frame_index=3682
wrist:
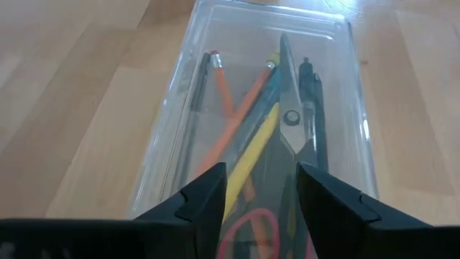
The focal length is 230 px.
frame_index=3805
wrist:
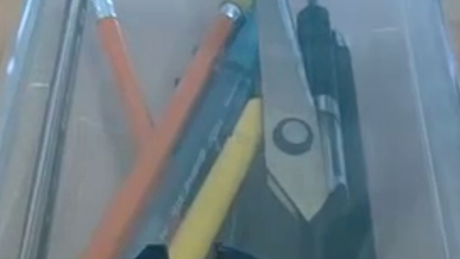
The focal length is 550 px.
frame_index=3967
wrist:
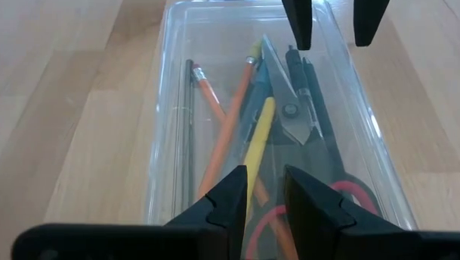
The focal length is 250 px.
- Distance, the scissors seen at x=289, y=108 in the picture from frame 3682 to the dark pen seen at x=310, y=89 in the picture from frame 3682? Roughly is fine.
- roughly 3 cm
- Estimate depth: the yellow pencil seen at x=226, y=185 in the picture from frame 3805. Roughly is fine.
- roughly 13 cm
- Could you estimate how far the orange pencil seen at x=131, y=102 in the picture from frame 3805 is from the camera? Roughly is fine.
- roughly 14 cm
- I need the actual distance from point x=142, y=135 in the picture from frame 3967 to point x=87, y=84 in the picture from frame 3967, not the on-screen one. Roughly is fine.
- roughly 6 cm
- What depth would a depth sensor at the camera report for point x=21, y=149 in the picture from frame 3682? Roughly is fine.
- roughly 13 cm
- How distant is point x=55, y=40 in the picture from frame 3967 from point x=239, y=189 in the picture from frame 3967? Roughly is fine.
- roughly 20 cm
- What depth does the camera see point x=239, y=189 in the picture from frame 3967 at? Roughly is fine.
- roughly 8 cm
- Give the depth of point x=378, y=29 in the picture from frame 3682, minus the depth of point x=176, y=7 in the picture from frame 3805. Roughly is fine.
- 5 cm
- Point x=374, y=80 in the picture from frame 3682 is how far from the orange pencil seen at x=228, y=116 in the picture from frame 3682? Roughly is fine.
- roughly 12 cm
